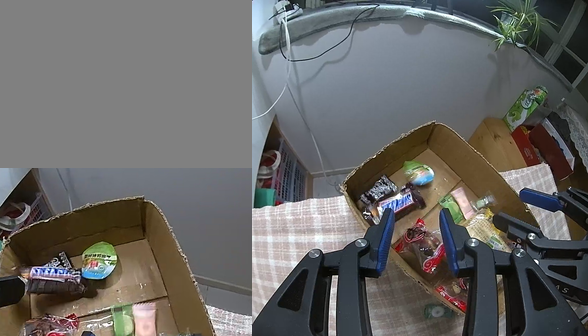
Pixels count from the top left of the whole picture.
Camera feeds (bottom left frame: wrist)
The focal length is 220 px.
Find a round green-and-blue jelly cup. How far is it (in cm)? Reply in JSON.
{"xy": [100, 260], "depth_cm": 22.5}
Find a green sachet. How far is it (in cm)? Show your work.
Pixel: (123, 324)
Opposite edges: (112, 325), (135, 324)
Size in the image = √((135 - 112)² + (325 - 324)²) = 23 px
Physical size ≈ 2.2 cm
Depth = focal length · physical size / size in the image = 220 · 2.2 / 23 = 21.0 cm
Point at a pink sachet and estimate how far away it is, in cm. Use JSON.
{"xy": [146, 322], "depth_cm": 21.2}
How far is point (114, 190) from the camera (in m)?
0.634
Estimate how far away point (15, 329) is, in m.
0.187
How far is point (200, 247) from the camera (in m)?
0.760
